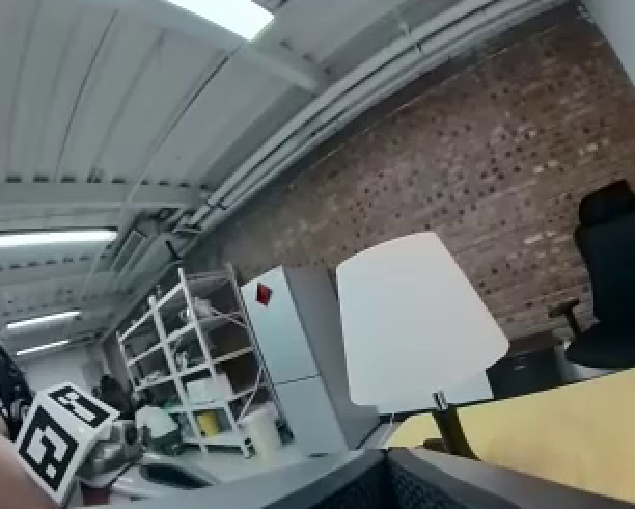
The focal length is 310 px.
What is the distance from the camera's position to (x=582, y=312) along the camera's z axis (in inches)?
58.19

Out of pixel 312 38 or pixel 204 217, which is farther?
pixel 204 217

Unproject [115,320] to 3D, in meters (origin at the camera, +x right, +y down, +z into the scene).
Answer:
(-3.654, 1.080, 5.296)

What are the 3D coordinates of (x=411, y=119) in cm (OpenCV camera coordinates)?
(66.7, -102.5, 221.2)

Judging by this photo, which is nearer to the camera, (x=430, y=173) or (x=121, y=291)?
(x=430, y=173)

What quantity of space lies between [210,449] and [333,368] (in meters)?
2.398

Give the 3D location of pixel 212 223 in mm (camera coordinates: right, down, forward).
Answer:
(-1160, -351, 3531)

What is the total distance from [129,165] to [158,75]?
1.055m

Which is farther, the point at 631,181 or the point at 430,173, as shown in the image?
the point at 430,173

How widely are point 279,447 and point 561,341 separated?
263.1 centimetres

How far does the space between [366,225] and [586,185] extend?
1.602 meters

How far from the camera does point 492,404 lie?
1.852ft

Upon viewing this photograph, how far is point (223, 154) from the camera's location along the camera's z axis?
3113mm

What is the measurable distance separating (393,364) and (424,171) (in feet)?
6.919

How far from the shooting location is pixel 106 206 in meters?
2.812

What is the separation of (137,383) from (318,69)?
4.995 meters

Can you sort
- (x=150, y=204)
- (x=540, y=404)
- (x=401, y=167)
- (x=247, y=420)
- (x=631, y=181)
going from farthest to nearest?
(x=150, y=204), (x=247, y=420), (x=401, y=167), (x=631, y=181), (x=540, y=404)

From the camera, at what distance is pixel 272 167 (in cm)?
287.5

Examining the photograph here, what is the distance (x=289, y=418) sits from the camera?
2.337 meters

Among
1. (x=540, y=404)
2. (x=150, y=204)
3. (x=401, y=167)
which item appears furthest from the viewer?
(x=150, y=204)

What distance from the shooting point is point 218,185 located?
11.970 feet

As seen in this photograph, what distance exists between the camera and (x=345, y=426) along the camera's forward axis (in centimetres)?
209.1

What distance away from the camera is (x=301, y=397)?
223.7 cm
